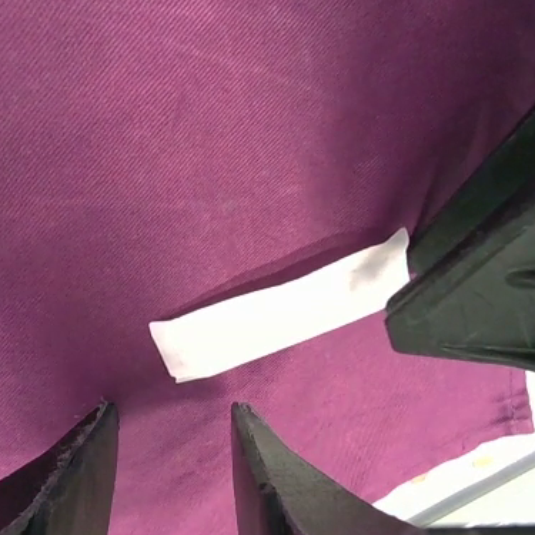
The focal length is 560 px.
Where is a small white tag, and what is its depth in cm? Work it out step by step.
Location: (243, 328)
Edges: (162, 356), (405, 265)
Size in pixels = √((405 − 162)² + (356 − 265)²) = 259 px
True size ≈ 7.1 cm
Distance = focal length × true size / size in pixels = 560 × 7.1 / 259 = 15.4 cm
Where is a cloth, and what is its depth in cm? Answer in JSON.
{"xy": [4, 170], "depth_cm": 10.7}
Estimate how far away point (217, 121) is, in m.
0.12
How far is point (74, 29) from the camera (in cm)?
9.8
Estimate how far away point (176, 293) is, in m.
0.14
